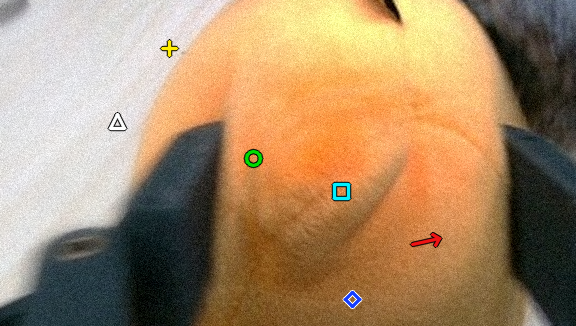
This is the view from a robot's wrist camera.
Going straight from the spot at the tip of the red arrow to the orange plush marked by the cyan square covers 0.019 metres.
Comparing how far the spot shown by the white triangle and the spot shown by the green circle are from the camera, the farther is the spot shown by the white triangle.
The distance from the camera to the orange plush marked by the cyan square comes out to 0.073 metres.
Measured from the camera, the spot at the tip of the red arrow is 0.077 metres away.
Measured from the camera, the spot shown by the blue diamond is 0.078 metres away.
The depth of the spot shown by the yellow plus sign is 0.304 metres.
